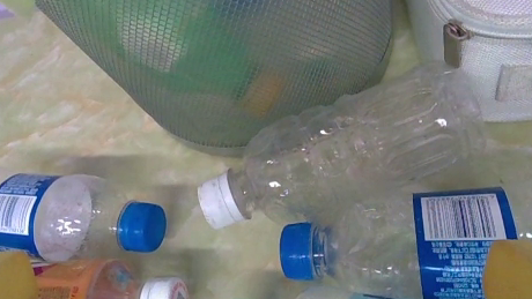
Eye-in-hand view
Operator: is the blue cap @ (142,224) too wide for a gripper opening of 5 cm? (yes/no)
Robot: no
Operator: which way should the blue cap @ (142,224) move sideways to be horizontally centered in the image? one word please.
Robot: right
